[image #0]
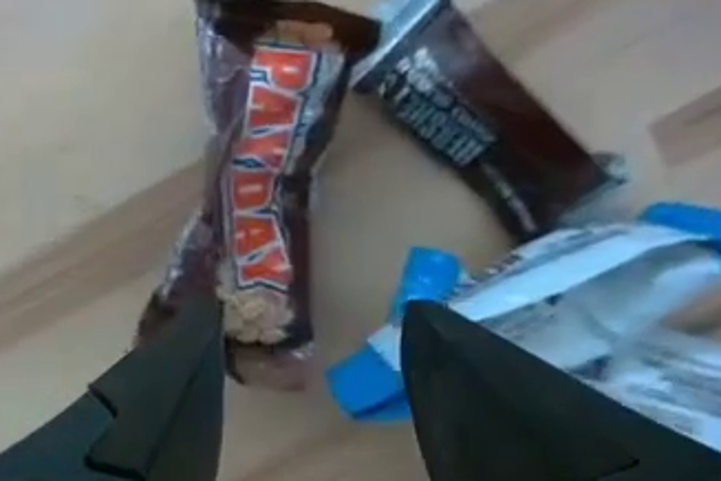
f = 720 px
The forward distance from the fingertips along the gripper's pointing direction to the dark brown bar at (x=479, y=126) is 0.060 meters.
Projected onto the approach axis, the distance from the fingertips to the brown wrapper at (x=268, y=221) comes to 0.044 meters.
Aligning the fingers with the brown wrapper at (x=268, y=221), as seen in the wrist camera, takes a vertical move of 0.002 meters up.
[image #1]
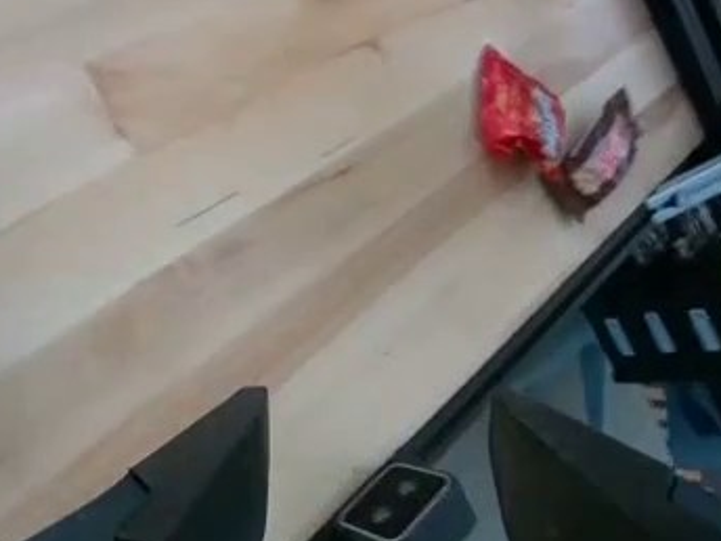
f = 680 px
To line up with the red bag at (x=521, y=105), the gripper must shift right.
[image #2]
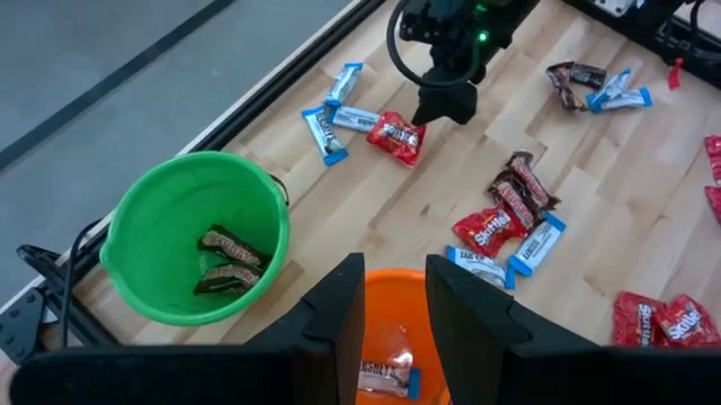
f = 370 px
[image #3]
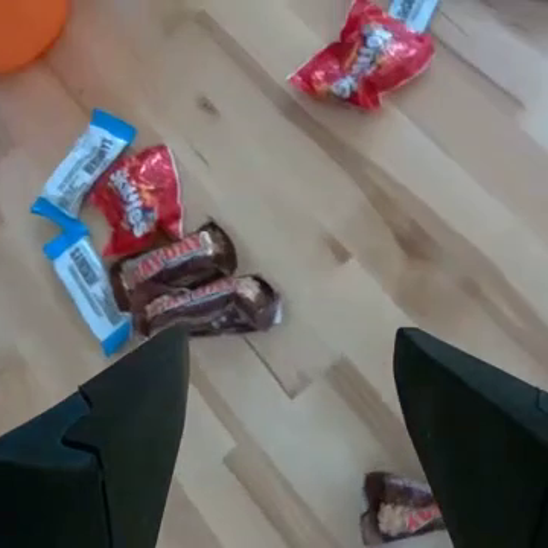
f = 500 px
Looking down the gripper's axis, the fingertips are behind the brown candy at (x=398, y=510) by 0.106 meters.
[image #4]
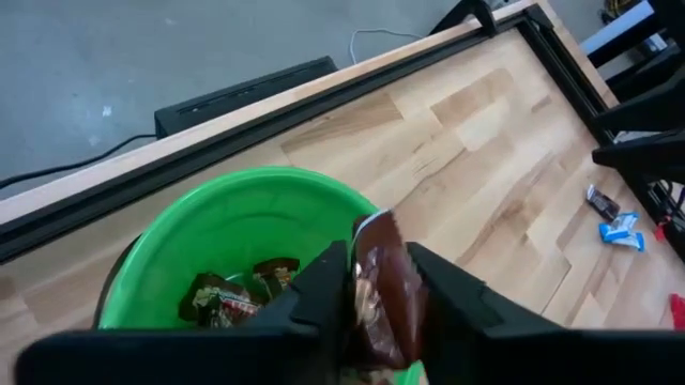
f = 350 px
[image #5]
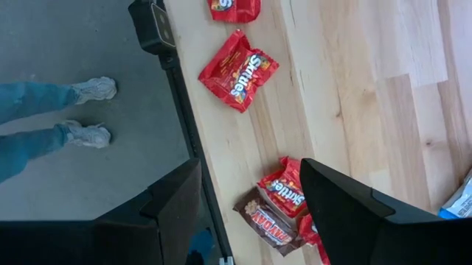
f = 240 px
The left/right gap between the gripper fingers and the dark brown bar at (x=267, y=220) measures 0.031 meters to the right.
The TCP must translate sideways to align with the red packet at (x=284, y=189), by 0.051 meters to the right.
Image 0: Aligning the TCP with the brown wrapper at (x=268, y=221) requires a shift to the left.
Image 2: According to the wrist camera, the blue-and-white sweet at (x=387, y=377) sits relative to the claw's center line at 0.265 meters down.
